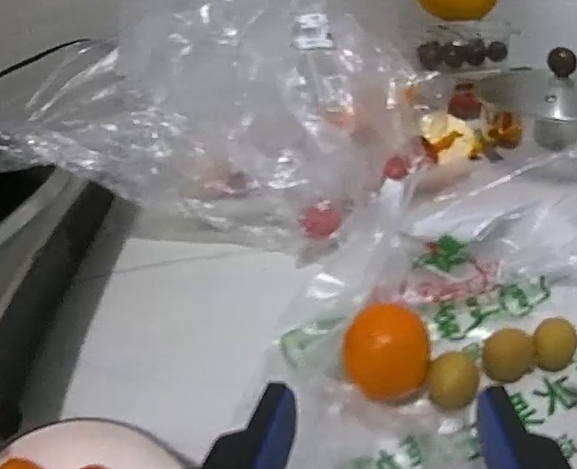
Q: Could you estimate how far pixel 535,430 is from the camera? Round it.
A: Pixel 535,430 sits about 0.17 m away.
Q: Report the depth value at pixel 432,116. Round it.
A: Around 0.43 m.
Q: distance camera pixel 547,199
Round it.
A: Roughly 0.22 m from the viewpoint.
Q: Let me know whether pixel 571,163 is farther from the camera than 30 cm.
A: nope
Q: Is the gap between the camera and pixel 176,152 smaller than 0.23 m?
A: nope
